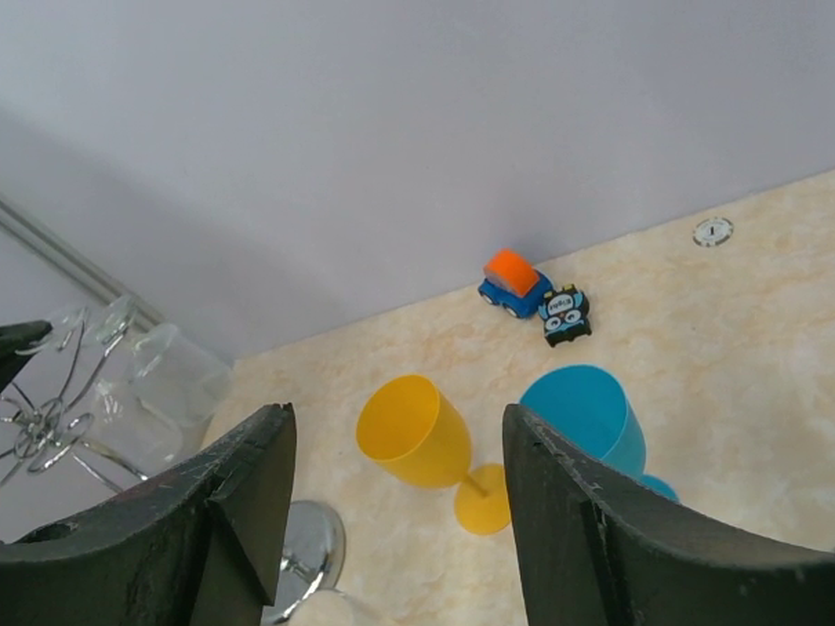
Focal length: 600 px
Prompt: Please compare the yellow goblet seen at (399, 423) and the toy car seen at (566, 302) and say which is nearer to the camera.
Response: the yellow goblet

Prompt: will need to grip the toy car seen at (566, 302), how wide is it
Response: 5.2 cm

